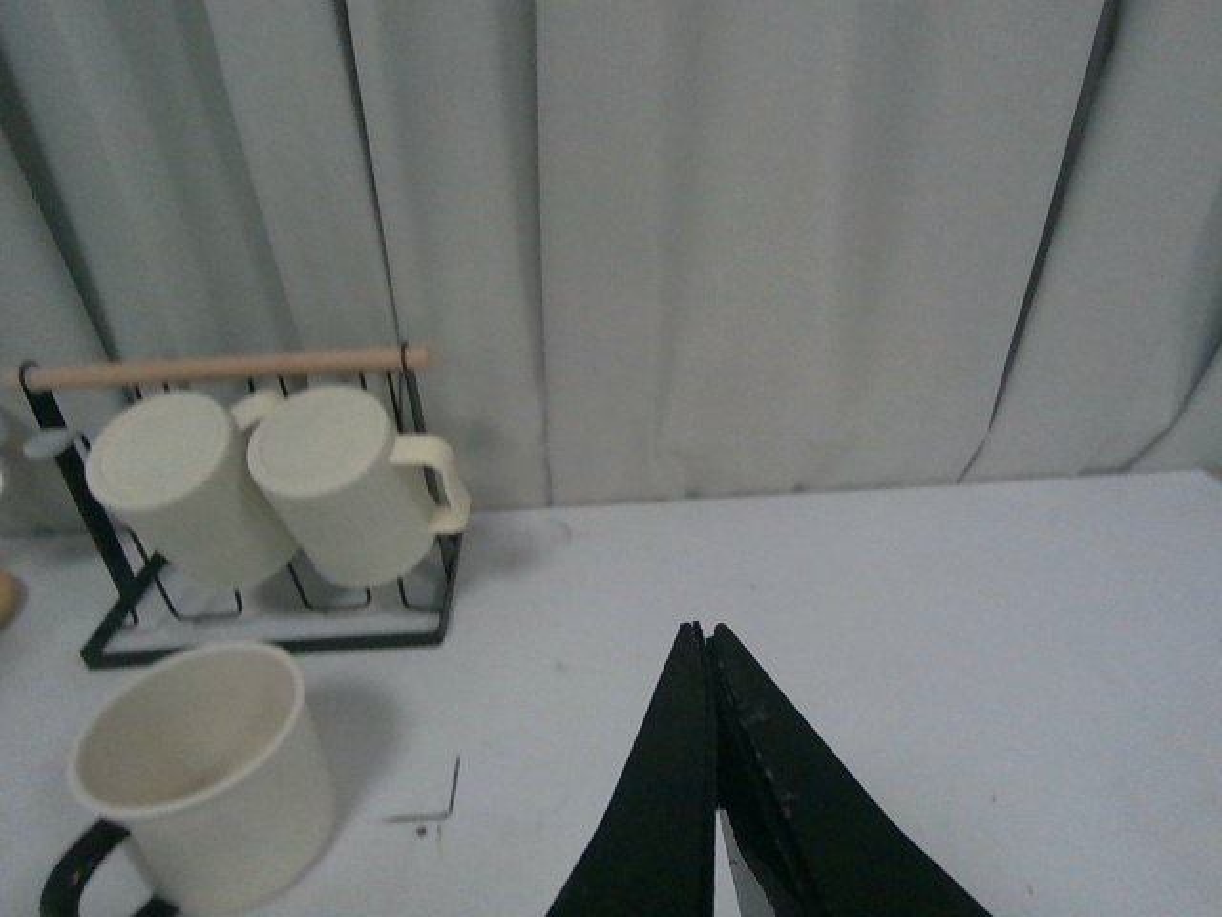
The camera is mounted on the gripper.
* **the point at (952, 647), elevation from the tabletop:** 0.0 cm
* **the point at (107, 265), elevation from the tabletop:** 21.2 cm
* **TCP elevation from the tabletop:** 27.5 cm
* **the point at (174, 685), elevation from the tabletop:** 7.8 cm
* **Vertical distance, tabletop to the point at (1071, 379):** 10.3 cm
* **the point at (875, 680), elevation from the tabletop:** 0.0 cm
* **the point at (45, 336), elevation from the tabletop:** 17.2 cm
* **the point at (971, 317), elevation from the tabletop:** 15.7 cm
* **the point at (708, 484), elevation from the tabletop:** 2.0 cm
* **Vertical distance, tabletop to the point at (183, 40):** 33.6 cm
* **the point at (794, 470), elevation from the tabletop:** 2.9 cm
